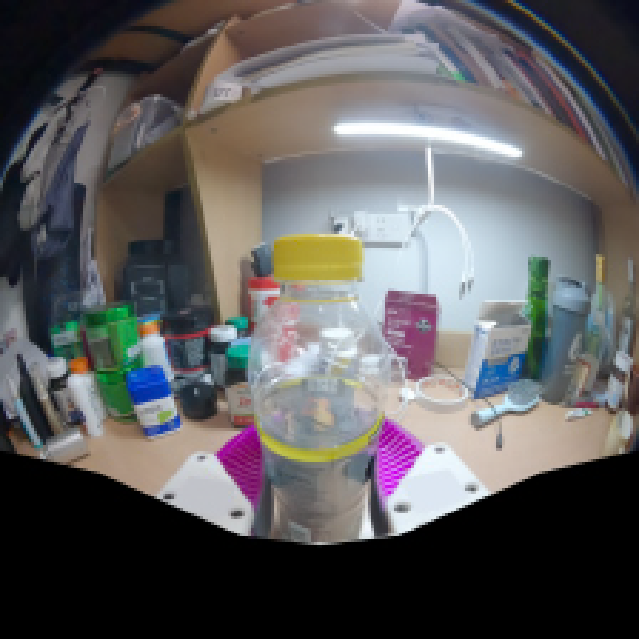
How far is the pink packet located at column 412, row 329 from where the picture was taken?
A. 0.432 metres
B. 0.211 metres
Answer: A. 0.432 metres
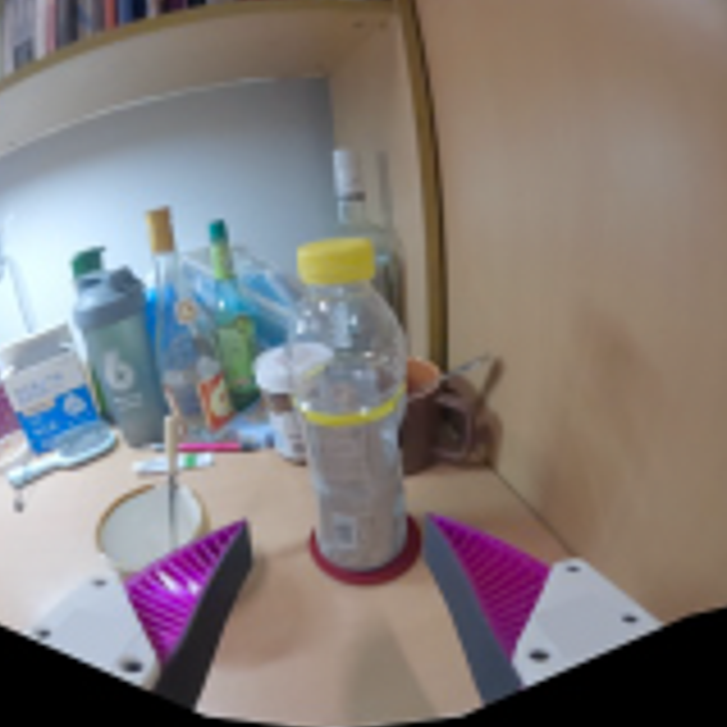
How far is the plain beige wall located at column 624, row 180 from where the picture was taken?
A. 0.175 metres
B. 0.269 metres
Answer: A. 0.175 metres
